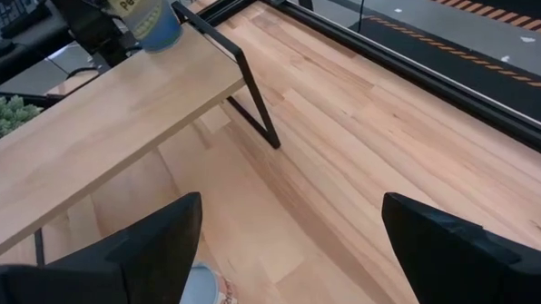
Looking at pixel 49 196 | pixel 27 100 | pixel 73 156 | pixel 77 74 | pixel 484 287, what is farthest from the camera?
pixel 77 74

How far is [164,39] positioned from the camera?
416mm

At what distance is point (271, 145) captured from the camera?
462 mm

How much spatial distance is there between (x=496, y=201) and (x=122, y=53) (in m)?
0.728

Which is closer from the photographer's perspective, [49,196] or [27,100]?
[49,196]

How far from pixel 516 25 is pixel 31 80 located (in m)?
2.203

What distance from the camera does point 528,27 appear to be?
5.093 feet

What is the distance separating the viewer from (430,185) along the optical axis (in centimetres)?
35.9

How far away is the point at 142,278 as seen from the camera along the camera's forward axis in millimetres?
66

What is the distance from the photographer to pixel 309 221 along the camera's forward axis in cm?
37.4

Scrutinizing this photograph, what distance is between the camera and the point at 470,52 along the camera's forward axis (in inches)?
61.75

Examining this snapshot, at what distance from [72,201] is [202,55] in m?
0.231

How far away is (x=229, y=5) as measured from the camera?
28.94 inches

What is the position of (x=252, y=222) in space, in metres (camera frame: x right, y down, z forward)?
(-0.024, 0.095, 0.395)

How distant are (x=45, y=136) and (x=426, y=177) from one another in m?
0.493

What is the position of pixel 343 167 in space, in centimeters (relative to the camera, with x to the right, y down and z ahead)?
(10.0, 2.1, 40.5)

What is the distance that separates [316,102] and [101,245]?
0.451m

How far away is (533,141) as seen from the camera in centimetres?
34.7

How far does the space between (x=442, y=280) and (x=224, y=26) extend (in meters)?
0.739

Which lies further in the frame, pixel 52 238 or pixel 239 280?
pixel 52 238

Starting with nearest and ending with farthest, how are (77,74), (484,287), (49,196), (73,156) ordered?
(484,287), (49,196), (73,156), (77,74)

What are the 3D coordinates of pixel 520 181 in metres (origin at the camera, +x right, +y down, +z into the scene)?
(0.284, 0.034, 0.334)

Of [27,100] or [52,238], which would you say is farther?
[27,100]
